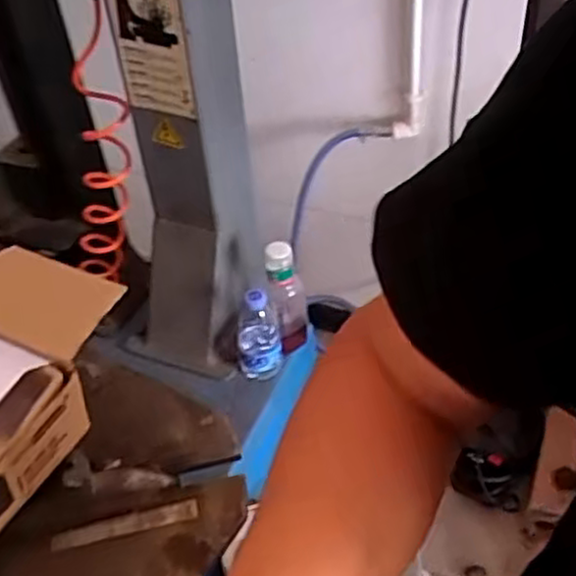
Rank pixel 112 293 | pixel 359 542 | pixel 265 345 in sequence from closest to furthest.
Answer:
1. pixel 359 542
2. pixel 112 293
3. pixel 265 345

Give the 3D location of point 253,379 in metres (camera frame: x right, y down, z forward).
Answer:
(-0.055, 0.147, 1.187)

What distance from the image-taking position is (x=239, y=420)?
1.180m

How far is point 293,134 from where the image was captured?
173.2 cm

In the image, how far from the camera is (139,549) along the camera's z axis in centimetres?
79.1

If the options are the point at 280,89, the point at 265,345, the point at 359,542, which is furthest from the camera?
the point at 280,89

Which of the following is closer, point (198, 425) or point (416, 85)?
point (198, 425)

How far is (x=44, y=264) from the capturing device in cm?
85.5

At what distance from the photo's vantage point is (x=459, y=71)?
1.257 metres

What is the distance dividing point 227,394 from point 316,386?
0.826 metres

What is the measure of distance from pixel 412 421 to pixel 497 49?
1.054 meters

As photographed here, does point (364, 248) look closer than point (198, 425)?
No

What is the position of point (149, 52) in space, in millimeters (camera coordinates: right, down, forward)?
(-178, -303, 940)

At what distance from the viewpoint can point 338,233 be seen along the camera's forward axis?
1644 mm

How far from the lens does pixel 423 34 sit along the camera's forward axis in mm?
1269

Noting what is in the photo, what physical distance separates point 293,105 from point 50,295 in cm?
97.1

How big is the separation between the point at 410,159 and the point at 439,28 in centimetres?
35.8

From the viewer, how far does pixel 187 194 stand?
109.2 centimetres

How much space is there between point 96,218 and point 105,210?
0.032 m

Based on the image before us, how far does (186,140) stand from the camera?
40.14 inches

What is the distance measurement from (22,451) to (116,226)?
61.3cm

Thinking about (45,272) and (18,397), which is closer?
(18,397)

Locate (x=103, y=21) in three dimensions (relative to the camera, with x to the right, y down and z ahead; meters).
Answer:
(-0.242, -0.351, 0.960)
